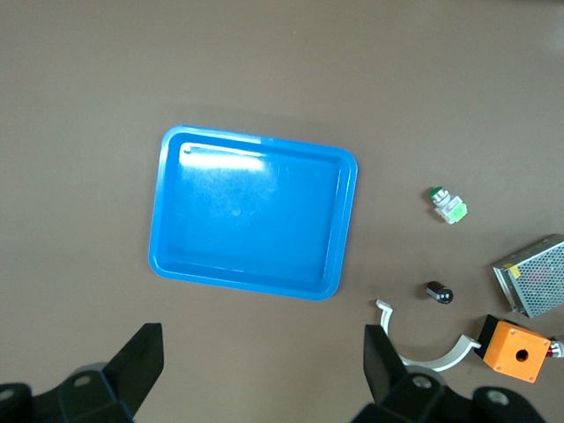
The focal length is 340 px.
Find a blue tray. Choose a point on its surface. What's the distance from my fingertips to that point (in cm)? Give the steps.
Where the fingertips would meet: at (263, 344), depth ~ 16.4 cm
Blue tray: at (251, 216), depth ~ 60.6 cm
Ahead = object depth - fingertip depth = 60.6 - 16.4 = 44.2 cm
Right of the fingertips ~ -4.8 cm
Down from the fingertips ~ -6.0 cm
Total distance = sqrt(ahead**2 + right**2 + down**2) = sqrt(44.2**2 + (-4.8)**2 + (-6.0)**2) = 44.9 cm
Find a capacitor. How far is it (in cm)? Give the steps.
Position in the image: (443, 294)
Edges: (427, 284), (451, 300)
Size in the image = sqrt((451 - 427)**2 + (300 - 284)**2) = 29 px
Actual size ~ 4.9 cm
Depth = focal length * actual size / size in the image = 340 * 4.9 / 29 = 57.4 cm
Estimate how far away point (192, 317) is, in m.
0.622
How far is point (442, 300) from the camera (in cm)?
56.7
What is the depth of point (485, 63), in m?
0.582
